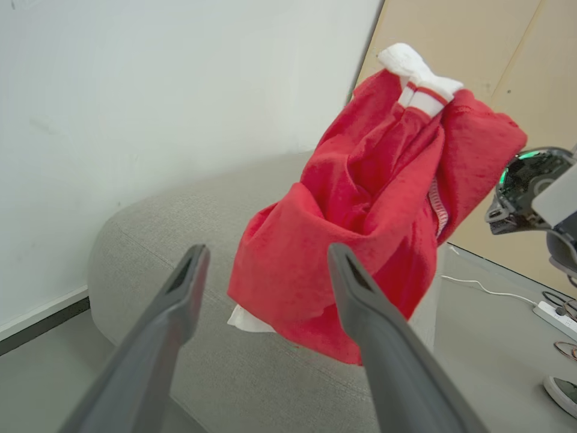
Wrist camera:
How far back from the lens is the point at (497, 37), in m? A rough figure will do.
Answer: Approximately 1.17 m.
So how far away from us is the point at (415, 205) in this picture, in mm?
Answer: The camera is 186 mm from the point at (415, 205).
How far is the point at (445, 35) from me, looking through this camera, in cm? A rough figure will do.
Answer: About 123 cm.
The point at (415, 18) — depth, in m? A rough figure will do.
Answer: About 1.25 m.
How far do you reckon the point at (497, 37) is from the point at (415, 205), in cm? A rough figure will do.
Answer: Roughly 139 cm in a straight line.
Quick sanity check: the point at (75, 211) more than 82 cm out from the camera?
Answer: Nope.
